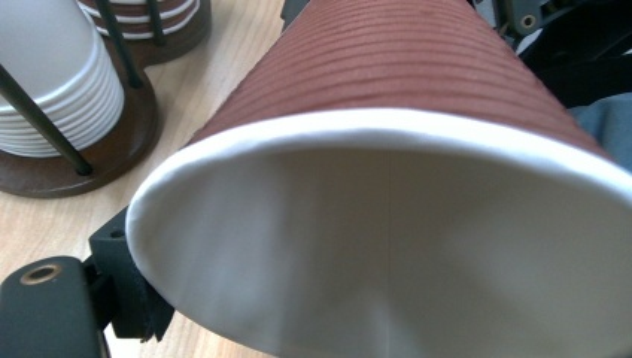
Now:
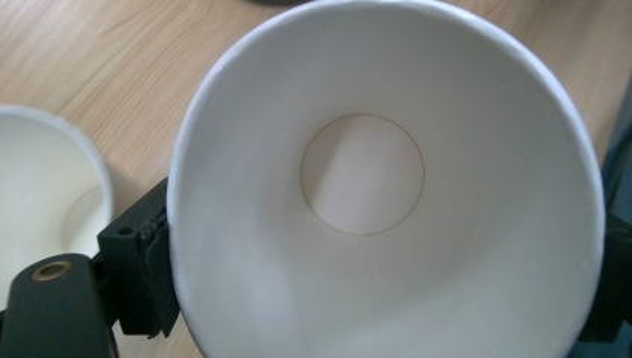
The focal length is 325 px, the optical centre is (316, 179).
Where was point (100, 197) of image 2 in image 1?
out of view
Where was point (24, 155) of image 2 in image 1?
out of view
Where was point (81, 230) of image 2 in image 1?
out of view
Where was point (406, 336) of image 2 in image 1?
out of view
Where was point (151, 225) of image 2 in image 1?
on the gripper
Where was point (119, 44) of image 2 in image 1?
out of view
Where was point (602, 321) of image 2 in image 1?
on the gripper
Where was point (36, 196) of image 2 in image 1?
out of view
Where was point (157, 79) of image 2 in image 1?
out of view
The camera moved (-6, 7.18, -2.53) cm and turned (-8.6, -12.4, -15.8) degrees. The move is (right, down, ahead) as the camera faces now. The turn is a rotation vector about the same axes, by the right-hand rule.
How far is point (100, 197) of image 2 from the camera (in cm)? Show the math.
Match in image 1: out of view, so can't triangulate
Depth ≈ 19.2 cm
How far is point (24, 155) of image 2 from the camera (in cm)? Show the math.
Match in image 1: out of view, so can't triangulate
Depth ≈ 13.2 cm
